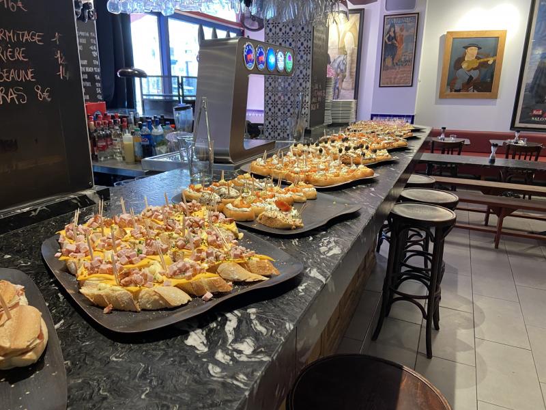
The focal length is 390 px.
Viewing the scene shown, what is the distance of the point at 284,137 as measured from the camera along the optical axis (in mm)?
5258

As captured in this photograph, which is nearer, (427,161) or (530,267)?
(530,267)

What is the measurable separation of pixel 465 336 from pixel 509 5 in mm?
7956

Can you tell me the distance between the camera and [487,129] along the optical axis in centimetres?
891

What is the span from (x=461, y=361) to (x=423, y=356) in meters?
0.25

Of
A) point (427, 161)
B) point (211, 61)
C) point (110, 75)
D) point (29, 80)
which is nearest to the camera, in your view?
point (29, 80)

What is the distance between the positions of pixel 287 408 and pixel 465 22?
31.3 ft

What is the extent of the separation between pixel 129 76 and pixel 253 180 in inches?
214

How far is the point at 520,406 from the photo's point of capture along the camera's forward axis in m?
2.40

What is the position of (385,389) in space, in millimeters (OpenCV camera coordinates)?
(395, 646, 1378)

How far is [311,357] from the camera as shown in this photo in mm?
2262

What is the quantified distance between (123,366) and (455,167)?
21.6 ft

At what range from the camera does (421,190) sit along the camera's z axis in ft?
11.8

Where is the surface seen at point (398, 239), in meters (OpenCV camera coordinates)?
(0.94, 0.26, 2.94)

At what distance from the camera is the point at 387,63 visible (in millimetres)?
8859

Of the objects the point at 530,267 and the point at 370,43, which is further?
the point at 370,43

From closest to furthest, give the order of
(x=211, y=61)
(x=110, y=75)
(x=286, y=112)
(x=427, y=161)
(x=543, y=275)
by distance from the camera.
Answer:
(x=211, y=61) → (x=543, y=275) → (x=286, y=112) → (x=427, y=161) → (x=110, y=75)

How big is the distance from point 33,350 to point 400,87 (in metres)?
9.32

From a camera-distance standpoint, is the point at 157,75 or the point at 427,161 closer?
the point at 427,161

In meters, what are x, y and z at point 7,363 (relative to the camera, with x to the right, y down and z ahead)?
(-0.52, 0.31, 0.77)

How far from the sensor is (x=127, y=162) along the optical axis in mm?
3885

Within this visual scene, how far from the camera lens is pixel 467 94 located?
882 centimetres

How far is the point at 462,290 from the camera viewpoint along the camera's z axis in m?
3.80
